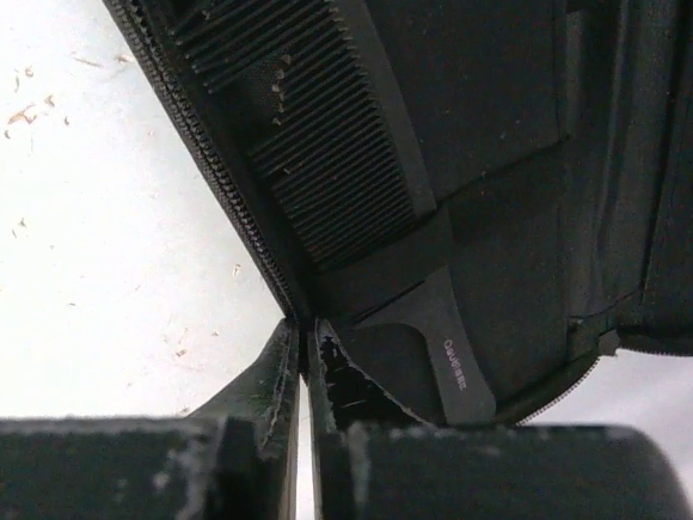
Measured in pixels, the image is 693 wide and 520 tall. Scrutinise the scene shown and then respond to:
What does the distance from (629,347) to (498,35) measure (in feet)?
0.52

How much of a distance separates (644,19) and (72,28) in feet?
0.44

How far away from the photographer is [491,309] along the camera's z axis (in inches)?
6.86

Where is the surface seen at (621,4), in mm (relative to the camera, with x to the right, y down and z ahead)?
(66, -62, 130)

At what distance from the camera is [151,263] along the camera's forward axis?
0.12 metres

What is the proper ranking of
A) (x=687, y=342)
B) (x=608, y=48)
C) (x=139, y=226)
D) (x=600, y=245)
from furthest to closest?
(x=687, y=342)
(x=600, y=245)
(x=608, y=48)
(x=139, y=226)

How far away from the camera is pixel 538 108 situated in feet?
0.45

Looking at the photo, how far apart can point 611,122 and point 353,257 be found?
8.5 centimetres

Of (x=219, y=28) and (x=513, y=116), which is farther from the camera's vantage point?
(x=513, y=116)

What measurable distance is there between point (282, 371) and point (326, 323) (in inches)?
1.43

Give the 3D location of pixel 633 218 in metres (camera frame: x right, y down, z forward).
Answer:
(0.095, -0.014, 0.178)

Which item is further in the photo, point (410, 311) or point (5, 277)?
point (410, 311)

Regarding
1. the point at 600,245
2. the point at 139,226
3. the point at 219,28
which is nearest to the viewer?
the point at 219,28

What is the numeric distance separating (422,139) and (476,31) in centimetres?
2.6

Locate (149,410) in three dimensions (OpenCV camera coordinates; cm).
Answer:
(-6.0, 4.6, 15.1)

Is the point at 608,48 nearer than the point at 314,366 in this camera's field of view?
No

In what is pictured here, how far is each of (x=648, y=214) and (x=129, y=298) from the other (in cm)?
16.5

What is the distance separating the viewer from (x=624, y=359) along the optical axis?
254 millimetres

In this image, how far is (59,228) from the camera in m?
0.11

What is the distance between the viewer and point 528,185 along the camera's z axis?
0.15 metres

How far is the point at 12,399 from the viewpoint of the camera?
0.423 ft

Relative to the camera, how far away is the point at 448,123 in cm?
12.7

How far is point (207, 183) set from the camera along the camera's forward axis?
110 mm
